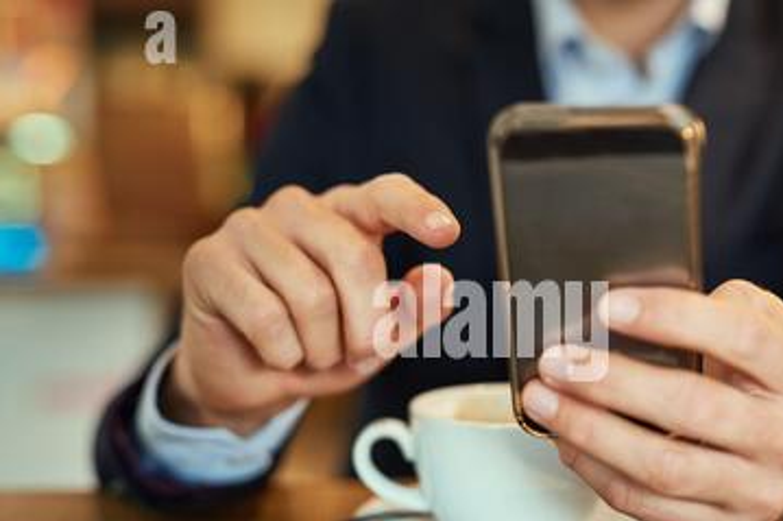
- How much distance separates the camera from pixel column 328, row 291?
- 82.1 cm
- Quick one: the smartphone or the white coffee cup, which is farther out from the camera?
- the white coffee cup
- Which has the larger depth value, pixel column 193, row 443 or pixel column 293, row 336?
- pixel column 193, row 443
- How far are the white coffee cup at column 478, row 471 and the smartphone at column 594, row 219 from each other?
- 17.4 cm
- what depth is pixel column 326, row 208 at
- 83.3 cm
